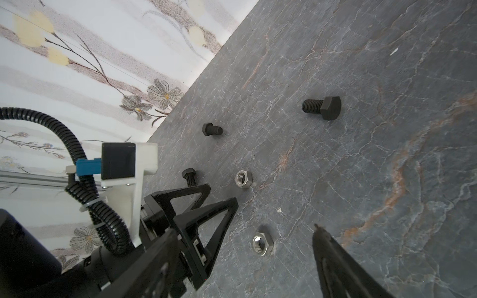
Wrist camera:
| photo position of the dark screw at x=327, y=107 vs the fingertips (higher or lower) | higher |
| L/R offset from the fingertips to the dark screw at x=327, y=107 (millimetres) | right by 90 |
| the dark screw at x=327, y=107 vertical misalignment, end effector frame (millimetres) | up by 39 |
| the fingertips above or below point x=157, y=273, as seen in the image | above |
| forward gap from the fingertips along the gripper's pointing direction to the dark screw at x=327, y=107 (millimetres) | 114 |
